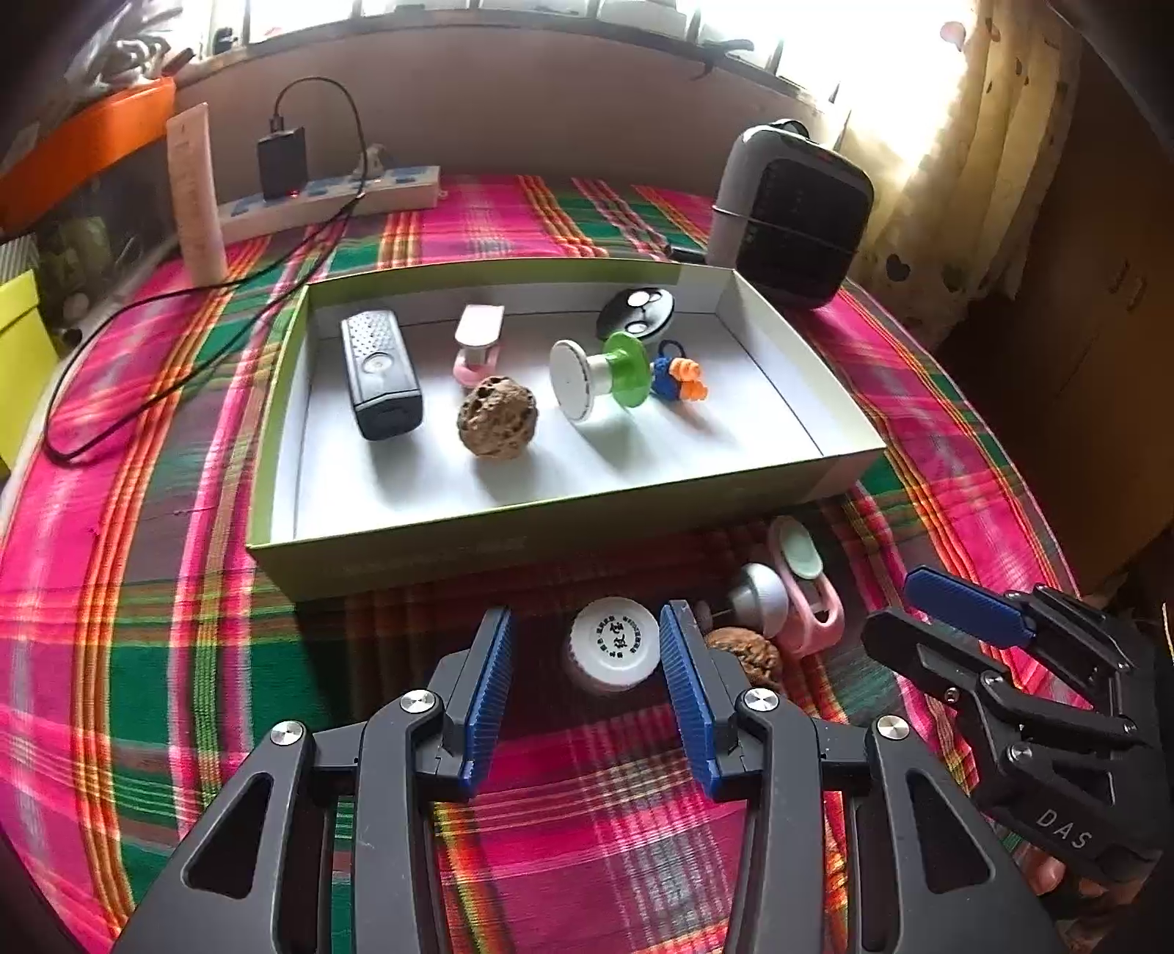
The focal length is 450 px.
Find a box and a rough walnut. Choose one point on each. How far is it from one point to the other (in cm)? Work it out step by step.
Box: pixel (412, 566), depth: about 12.5 cm
Rough walnut: pixel (497, 415), depth: about 14.9 cm
Difference in the image plane: about 5.2 cm
Depth difference = 14.9 - 12.5 = 2.4 cm
Total distance = sqrt(difference in the image plane^2 + depth difference^2) = sqrt(5.2^2 + 2.4^2) = 5.7 cm
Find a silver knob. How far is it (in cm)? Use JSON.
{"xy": [764, 599], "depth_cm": 13.1}
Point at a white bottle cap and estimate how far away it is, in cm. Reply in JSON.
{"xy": [615, 644], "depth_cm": 12.4}
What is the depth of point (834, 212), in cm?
23.4
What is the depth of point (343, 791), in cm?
6.2
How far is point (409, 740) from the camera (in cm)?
6.6
